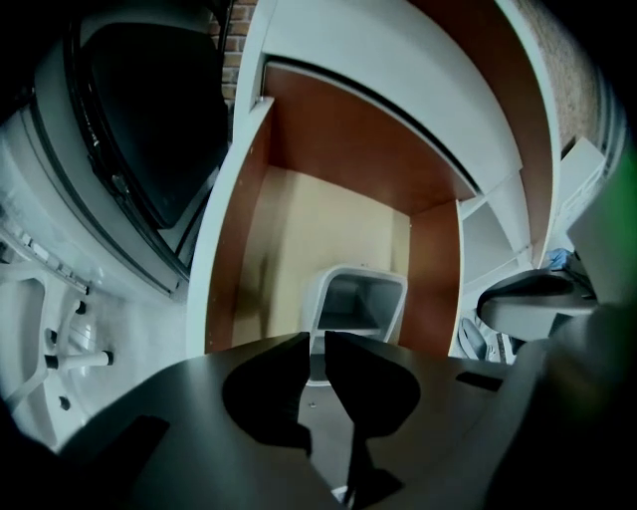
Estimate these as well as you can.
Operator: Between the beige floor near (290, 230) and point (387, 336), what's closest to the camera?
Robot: point (387, 336)
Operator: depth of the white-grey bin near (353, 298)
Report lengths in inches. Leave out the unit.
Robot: 8.0
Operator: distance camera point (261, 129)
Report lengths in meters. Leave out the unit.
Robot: 0.096
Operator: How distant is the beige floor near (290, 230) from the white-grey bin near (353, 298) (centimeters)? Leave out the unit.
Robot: 12.7
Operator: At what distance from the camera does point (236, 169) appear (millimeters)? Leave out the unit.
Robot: 80
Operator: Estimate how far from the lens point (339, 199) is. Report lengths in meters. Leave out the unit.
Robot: 0.220
